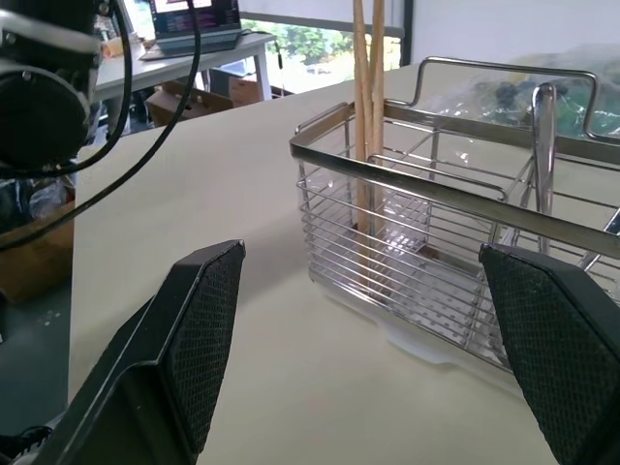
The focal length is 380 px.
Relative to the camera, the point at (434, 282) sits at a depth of 30.3 centimeters.
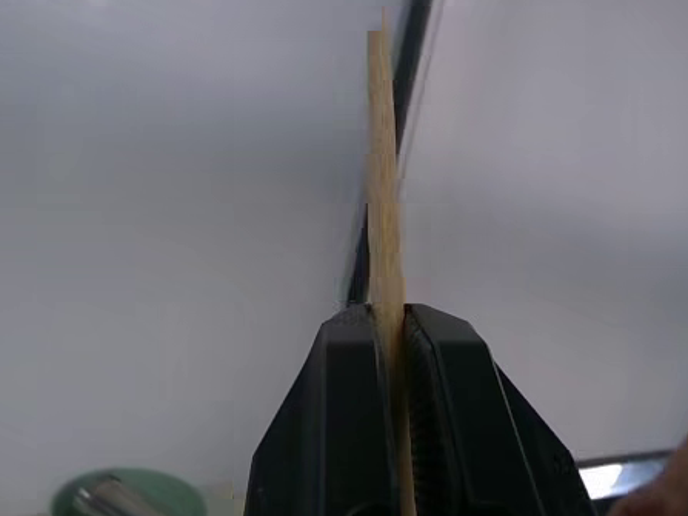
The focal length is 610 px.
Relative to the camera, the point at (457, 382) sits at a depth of 7.1 centimeters.
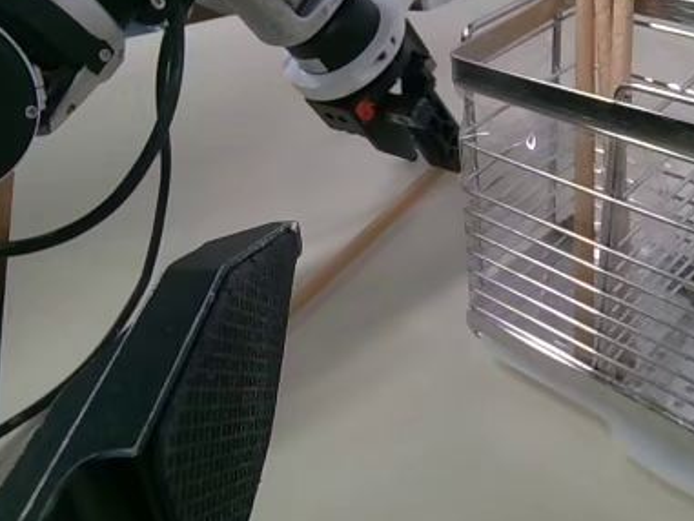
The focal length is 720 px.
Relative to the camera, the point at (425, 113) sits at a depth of 35.9 centimeters.
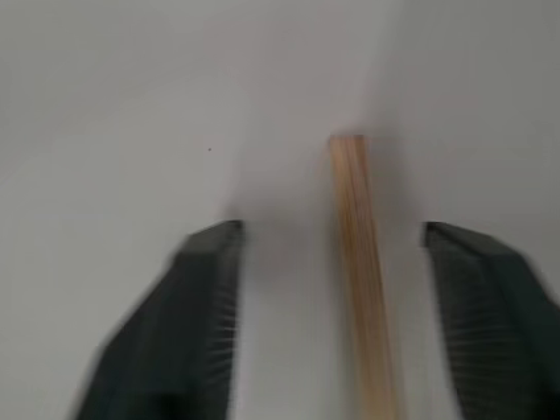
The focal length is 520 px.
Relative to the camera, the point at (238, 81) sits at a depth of 10.3 centimeters.
